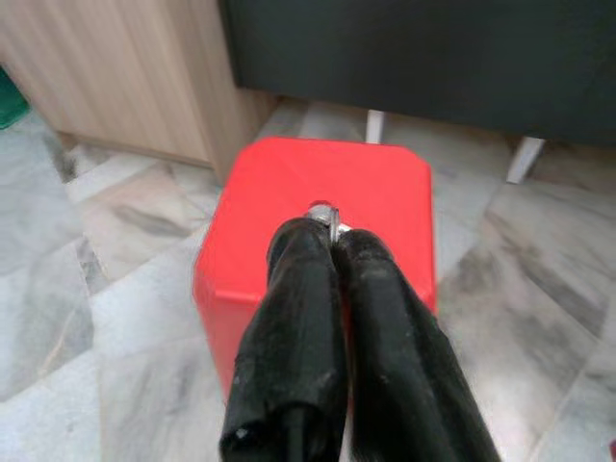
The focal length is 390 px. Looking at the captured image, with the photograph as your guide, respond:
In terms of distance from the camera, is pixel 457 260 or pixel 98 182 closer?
pixel 457 260

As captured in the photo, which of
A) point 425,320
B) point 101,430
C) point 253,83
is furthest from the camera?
point 253,83

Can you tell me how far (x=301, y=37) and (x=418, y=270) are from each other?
0.647 meters

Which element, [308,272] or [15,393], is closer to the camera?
[308,272]

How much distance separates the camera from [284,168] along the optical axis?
50.0 centimetres

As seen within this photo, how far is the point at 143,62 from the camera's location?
2.694 feet

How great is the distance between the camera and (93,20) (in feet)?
2.550

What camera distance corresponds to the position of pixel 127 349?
815 millimetres

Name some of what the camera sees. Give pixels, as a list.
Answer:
- metal key ring [321,211]

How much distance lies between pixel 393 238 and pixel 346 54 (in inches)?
22.37

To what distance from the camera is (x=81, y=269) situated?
0.939 meters

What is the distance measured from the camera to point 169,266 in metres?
0.934

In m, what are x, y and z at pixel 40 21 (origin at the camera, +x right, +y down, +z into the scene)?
(-0.566, -0.439, 0.825)

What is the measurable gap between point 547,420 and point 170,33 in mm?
1011

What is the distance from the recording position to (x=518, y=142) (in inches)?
44.68

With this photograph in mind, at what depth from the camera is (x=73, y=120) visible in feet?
3.531

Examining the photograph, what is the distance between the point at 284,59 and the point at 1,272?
85.4 cm

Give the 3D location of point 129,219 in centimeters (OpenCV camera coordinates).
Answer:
(-47.0, -2.1, 102.6)
